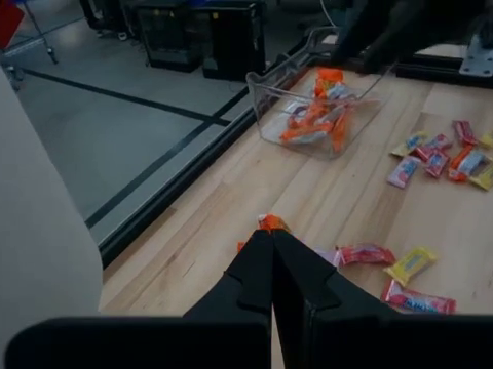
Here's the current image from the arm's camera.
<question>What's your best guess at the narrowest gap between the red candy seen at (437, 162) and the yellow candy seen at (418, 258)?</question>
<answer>about 0.124 m</answer>
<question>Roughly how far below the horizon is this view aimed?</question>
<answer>about 42 degrees</answer>
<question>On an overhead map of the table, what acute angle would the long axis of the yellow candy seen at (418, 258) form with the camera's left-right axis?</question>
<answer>about 34 degrees</answer>
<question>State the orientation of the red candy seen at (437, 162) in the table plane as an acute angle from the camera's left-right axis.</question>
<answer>about 51 degrees</answer>
